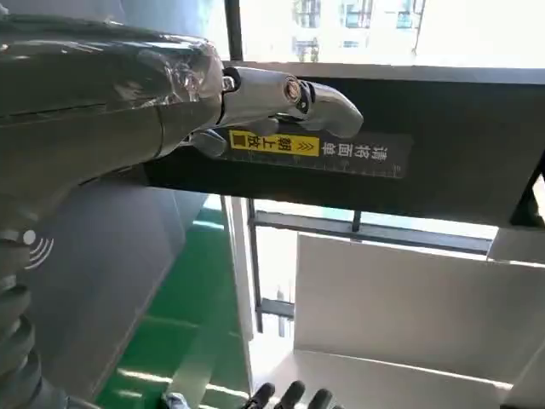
- The spot at pixel x=425, y=101: less than 0.17 m from camera? True or false?
= False
- From this vantage point, how far off is the spot at pixel x=461, y=110, in m? Just the number.
= 0.315
- depth from camera for the spot at pixel x=436, y=101
[m] Just the number.
= 0.317
- the depth at the spot at pixel x=381, y=112, in m? Just the number.
= 0.335
